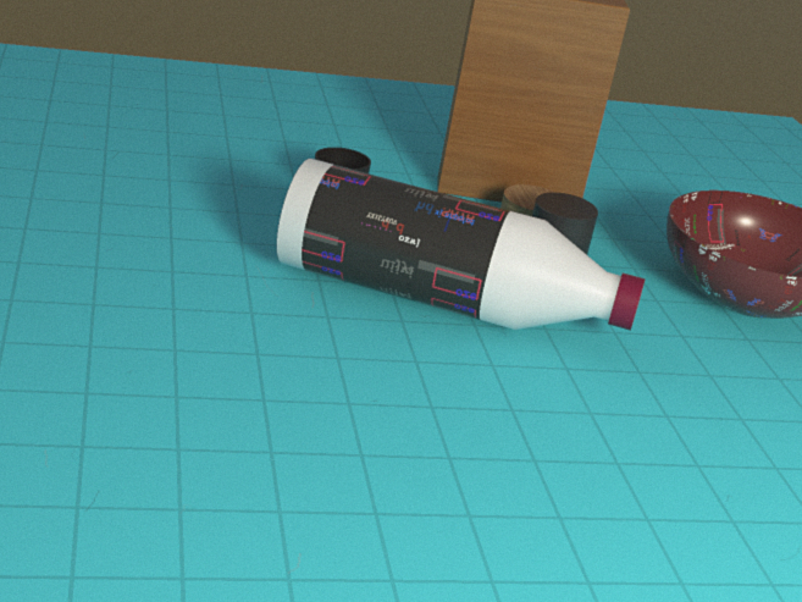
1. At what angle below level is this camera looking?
28°
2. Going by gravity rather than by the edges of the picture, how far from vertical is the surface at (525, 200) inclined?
89°
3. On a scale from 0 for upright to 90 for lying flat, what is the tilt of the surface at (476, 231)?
55°
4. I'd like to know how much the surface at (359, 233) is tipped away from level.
69°
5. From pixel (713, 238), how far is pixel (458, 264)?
23.0 cm
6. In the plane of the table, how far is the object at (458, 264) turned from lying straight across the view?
16°
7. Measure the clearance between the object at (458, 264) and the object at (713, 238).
5.9 cm
